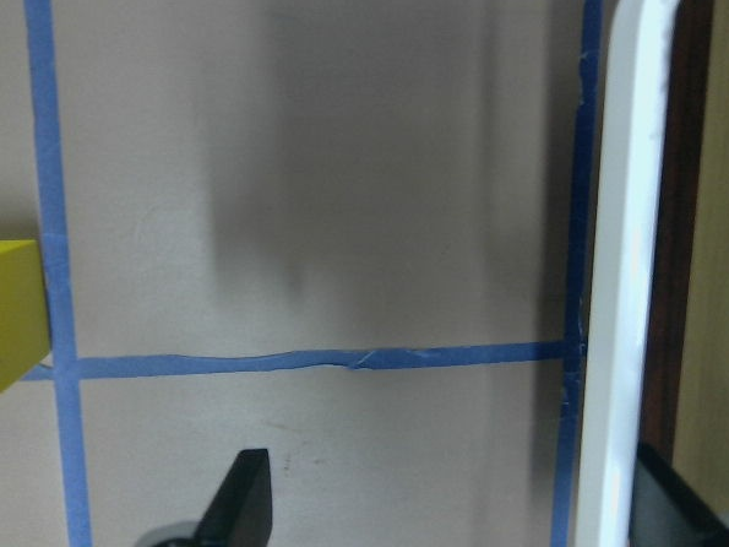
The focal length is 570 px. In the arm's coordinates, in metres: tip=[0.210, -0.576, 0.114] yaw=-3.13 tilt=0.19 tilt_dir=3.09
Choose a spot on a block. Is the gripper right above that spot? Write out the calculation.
Block: pixel (22, 302)
Where the gripper would land: (374, 343)
Error right in the image ≈ -0.145 m
Error up in the image ≈ 0.034 m
Image right, in the arm's axes = (cos(yaw), sin(yaw)) = (cos(-3.13), sin(-3.13)) = (-1.000, -0.012)
Image up, in the arm's axes = (-sin(yaw), cos(yaw)) = (0.012, -1.000)
Move = error right × image right + error up × image up = -0.145 × (-1.000, -0.012) + 0.034 × (0.012, -1.000) = (0.145, -0.032) m
Goal = tip + move = (0.210, -0.576) + (0.145, -0.032) = (0.355, -0.608) m
Distance to move = √(0.145² + (-0.032)²) = 0.148 m
Lined up (within 0.02 m)? 0.148 ≥ 0.02, so no
